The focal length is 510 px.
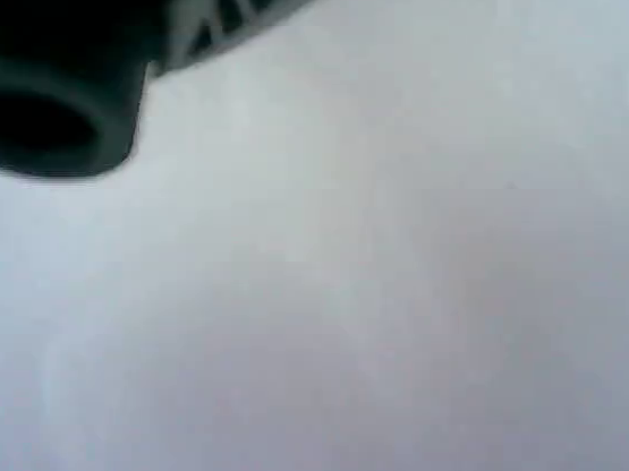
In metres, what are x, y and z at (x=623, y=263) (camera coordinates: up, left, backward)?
(-0.011, -0.118, -0.197)

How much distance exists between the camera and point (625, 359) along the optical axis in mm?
210

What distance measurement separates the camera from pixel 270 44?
0.19m

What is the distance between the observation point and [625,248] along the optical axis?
0.20 meters

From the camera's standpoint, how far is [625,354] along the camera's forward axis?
0.687ft

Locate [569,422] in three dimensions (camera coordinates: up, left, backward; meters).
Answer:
(-0.080, -0.109, -0.223)

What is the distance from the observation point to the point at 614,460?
0.741 ft

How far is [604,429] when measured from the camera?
22.2cm

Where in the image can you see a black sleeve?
(40, 125)

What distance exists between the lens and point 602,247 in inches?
7.73

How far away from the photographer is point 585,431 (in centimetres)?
22.3

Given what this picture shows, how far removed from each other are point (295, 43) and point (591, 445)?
0.682ft
